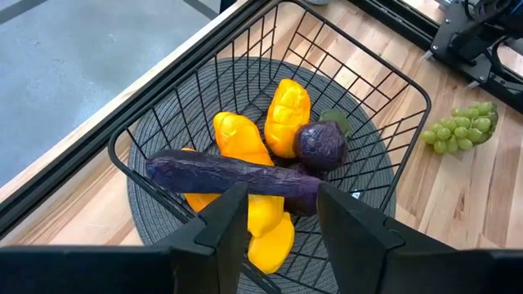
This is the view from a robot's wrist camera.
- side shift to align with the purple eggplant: Left 1.4 inches.
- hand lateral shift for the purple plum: Right 2.1 inches.
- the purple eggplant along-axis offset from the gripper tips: 5.0 inches.
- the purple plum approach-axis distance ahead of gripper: 7.0 inches.
